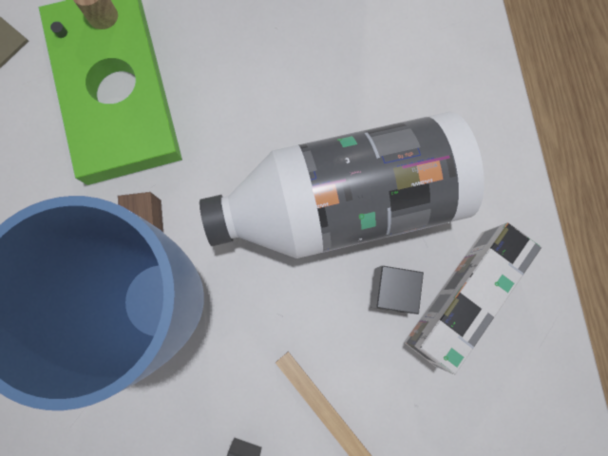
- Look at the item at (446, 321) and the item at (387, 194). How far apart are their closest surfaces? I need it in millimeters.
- ~19 mm
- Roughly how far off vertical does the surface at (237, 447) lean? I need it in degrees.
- ~0 deg
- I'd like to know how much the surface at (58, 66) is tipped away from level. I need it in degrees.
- ~0 deg
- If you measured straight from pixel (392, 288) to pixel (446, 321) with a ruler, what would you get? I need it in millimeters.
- ~37 mm
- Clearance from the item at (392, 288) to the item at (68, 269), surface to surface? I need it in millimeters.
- ~105 mm
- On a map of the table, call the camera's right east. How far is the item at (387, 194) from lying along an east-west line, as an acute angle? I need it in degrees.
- ~13 deg
